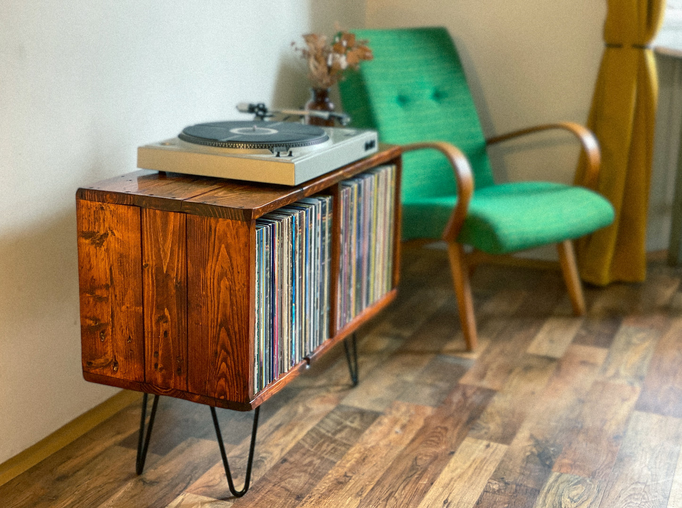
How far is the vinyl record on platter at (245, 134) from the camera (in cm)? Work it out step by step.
Endpoints: (181, 132), (328, 138)
Actual span: about 30.9 cm
Span in pixels = sqrt((328 - 181)^2 + (138 - 132)^2) = 147 px
Focal length: about 770 px
Depth = focal length * actual span / span in pixels = 770 * 30.9 / 147 = 161.9 cm
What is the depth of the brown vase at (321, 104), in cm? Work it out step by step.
Endpoints: (319, 87), (319, 125)
Actual span: about 10.9 cm
Span in pixels = 125 - 87 = 38 px
Depth = focal length * actual span / span in pixels = 770 * 10.9 / 38 = 220.9 cm
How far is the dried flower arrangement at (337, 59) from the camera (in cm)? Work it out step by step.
Endpoints: (308, 70), (367, 40)
Actual span: about 18.8 cm
Span in pixels = sqrt((367 - 308)^2 + (70 - 40)^2) = 66 px
Depth = focal length * actual span / span in pixels = 770 * 18.8 / 66 = 219.3 cm
